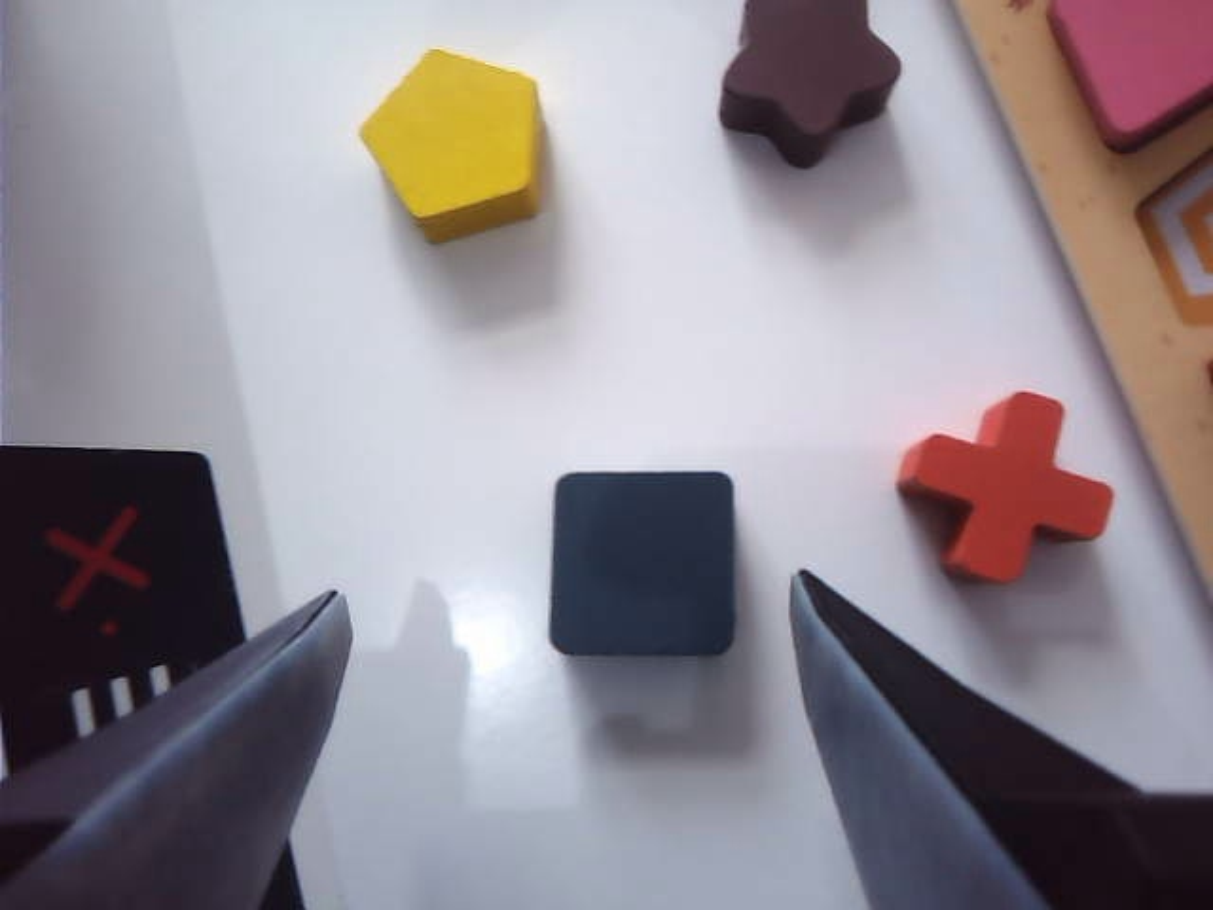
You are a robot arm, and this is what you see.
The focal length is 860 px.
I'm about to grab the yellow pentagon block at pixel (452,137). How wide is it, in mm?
About 33 mm across.

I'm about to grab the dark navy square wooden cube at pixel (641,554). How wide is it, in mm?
About 32 mm across.

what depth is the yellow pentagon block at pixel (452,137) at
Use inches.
Approximately 6.6 in.

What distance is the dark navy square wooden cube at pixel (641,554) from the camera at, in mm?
About 154 mm from the camera.

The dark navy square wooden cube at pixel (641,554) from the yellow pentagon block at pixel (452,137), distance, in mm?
They're about 88 mm apart.

